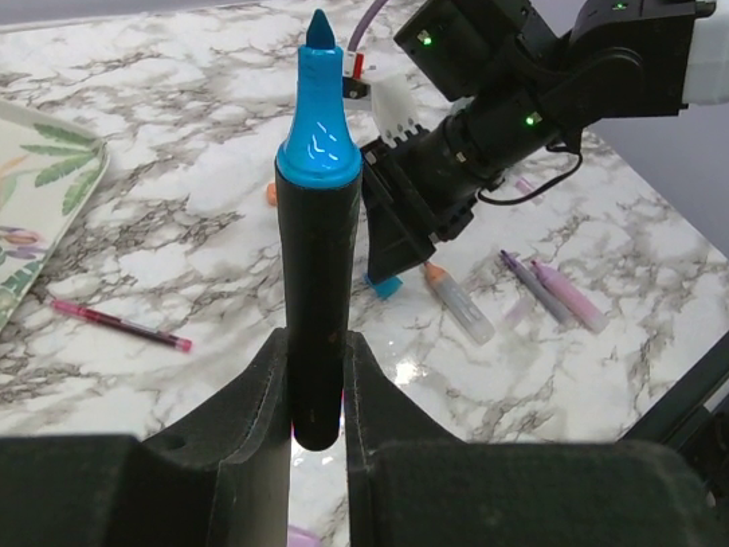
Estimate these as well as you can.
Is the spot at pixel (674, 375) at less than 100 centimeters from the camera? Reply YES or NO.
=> YES
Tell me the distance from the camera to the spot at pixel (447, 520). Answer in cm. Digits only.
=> 3.1
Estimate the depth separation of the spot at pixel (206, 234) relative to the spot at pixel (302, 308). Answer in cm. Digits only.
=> 38.4
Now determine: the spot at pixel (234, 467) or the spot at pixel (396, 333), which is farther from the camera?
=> spot at pixel (396, 333)
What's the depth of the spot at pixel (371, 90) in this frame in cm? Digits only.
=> 40.2
